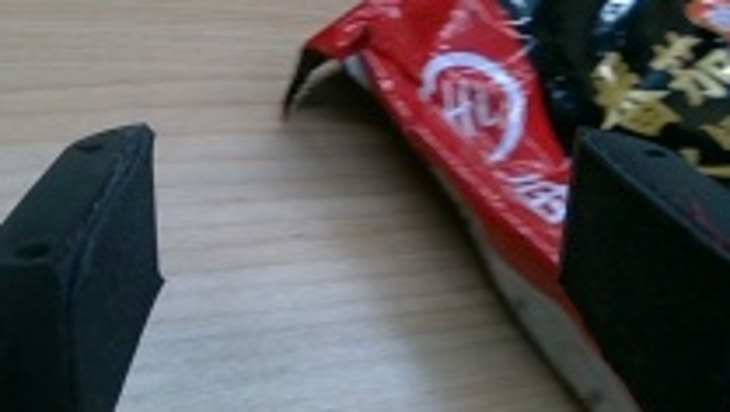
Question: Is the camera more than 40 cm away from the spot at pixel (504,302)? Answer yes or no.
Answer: No

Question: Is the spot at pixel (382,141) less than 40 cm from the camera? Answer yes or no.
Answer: Yes

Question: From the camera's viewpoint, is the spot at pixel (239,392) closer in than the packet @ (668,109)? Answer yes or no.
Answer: Yes

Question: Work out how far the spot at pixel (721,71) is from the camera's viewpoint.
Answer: It's 20.5 cm away.

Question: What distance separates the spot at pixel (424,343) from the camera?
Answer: Roughly 15.7 cm from the viewpoint.

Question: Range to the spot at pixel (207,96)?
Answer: About 18.1 cm from the camera.

